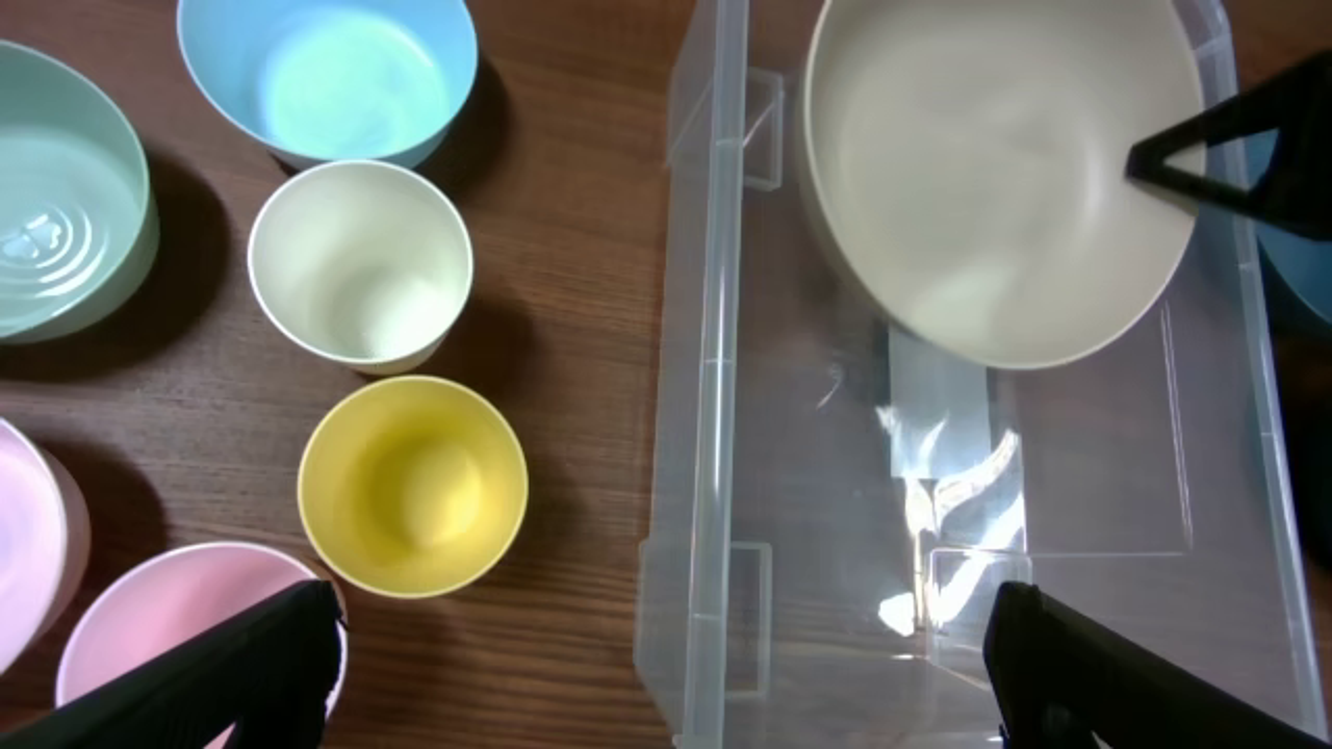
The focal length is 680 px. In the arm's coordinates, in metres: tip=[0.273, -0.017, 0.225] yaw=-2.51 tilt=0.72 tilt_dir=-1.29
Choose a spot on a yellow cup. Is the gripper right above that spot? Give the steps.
Yellow cup: pixel (413, 469)
Going straight down, the gripper lands at: (518, 547)
Offset right in the image ≈ -0.050 m
Offset up in the image ≈ 0.035 m
Image right, in the arm's axes = (cos(yaw), sin(yaw)) = (cos(-2.51), sin(-2.51)) = (-0.807, -0.590)
Image up, in the arm's axes = (-sin(yaw), cos(yaw)) = (0.590, -0.807)
Move = offset right × image right + offset up × image up = -0.050 × (-0.807, -0.590) + 0.035 × (0.590, -0.807) = (0.061, 0.001) m
New position = tip + move = (0.273, -0.017) + (0.061, 0.001) = (0.334, -0.016) m
Distance to move = √(0.061² + 0.001²) = 0.061 m
Lined up (within 0.02 m)? 0.061 ≥ 0.02, so no
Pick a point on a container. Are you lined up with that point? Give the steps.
Container: pixel (889, 477)
Going straight down, the gripper lands at: (518, 547)
Offset right in the image ≈ 0.207 m
Offset up in the image ≈ 0.038 m
Image right, in the arm's axes = (cos(yaw), sin(yaw)) = (cos(-2.51), sin(-2.51)) = (-0.807, -0.590)
Image up, in the arm's axes = (-sin(yaw), cos(yaw)) = (0.590, -0.807)
Move = offset right × image right + offset up × image up = 0.207 × (-0.807, -0.590) + 0.038 × (0.590, -0.807) = (-0.145, -0.153) m
New position = tip + move = (0.273, -0.017) + (-0.145, -0.153) = (0.128, -0.170) m
Distance to move = √((-0.145)² + (-0.153)²) = 0.211 m
Lined up (within 0.02 m)? 0.211 ≥ 0.02, so no
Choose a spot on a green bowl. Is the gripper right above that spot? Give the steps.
Green bowl: pixel (75, 194)
Going straight down, the gripper lands at: (518, 547)
Offset right in the image ≈ -0.197 m
Offset up in the image ≈ 0.149 m
Image right, in the arm's axes = (cos(yaw), sin(yaw)) = (cos(-2.51), sin(-2.51)) = (-0.807, -0.590)
Image up, in the arm's axes = (-sin(yaw), cos(yaw)) = (0.590, -0.807)
Move = offset right × image right + offset up × image up = -0.197 × (-0.807, -0.590) + 0.149 × (0.590, -0.807) = (0.247, -0.004) m
New position = tip + move = (0.273, -0.017) + (0.247, -0.004) = (0.520, -0.021) m
Distance to move = √(0.247² + (-0.004)²) = 0.247 m
Lined up (within 0.02 m)? 0.247 ≥ 0.02, so no
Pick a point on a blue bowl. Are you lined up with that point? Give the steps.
Blue bowl: pixel (340, 75)
Going straight down, the gripper lands at: (518, 547)
Offset right in the image ≈ -0.101 m
Offset up in the image ≈ 0.228 m
Image right, in the arm's axes = (cos(yaw), sin(yaw)) = (cos(-2.51), sin(-2.51)) = (-0.807, -0.590)
Image up, in the arm's axes = (-sin(yaw), cos(yaw)) = (0.590, -0.807)
Move = offset right × image right + offset up × image up = -0.101 × (-0.807, -0.590) + 0.228 × (0.590, -0.807) = (0.216, -0.124) m
New position = tip + move = (0.273, -0.017) + (0.216, -0.124) = (0.489, -0.141) m
Distance to move = √(0.216² + (-0.124)²) = 0.249 m
Lined up (within 0.02 m)? 0.249 ≥ 0.02, so no
